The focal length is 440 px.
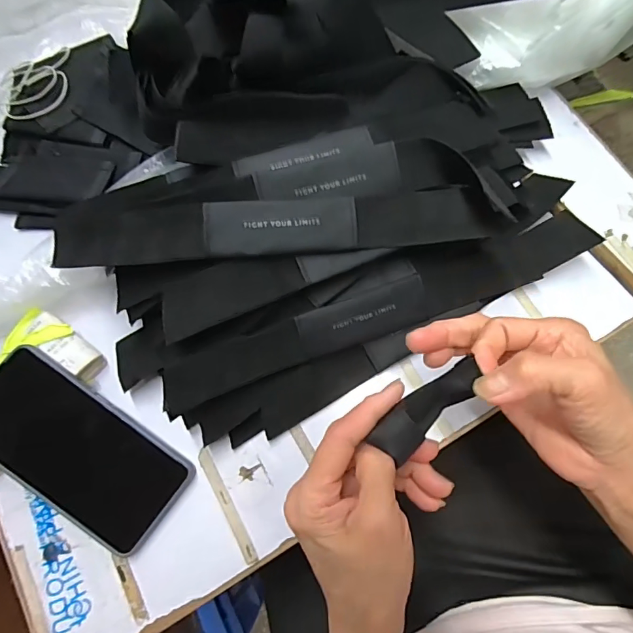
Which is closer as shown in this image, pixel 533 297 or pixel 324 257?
pixel 324 257

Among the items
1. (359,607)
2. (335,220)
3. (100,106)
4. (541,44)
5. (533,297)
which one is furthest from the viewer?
(533,297)

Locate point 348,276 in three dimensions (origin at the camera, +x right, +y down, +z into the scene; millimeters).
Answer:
(27, -32, 344)

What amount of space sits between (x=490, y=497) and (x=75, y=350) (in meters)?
0.383

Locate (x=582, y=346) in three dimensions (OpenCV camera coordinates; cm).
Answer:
(14.7, 1.7, 23.0)

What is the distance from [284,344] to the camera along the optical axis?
0.342 m

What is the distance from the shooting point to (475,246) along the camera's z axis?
36.3cm

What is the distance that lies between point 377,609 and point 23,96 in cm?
53.0

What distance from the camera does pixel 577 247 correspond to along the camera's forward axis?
346 millimetres

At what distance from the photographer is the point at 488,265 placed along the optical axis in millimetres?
360

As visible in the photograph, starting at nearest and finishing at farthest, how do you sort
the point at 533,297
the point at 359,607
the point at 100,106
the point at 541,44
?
the point at 359,607 → the point at 541,44 → the point at 100,106 → the point at 533,297

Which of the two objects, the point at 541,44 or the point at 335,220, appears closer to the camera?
the point at 335,220

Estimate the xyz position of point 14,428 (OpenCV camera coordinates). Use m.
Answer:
(-0.224, 0.083, 0.346)

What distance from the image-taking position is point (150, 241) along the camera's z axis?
0.315 meters

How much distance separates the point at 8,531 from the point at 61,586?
5.8 cm

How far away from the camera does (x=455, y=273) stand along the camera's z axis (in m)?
0.360

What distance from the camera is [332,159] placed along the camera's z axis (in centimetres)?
31.8

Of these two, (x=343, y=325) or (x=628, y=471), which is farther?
(x=343, y=325)

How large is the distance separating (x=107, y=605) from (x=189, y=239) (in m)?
0.270

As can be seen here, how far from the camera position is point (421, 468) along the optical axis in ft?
0.821

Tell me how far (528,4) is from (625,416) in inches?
13.27

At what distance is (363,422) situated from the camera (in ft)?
0.765

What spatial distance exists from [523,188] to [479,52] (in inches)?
4.73
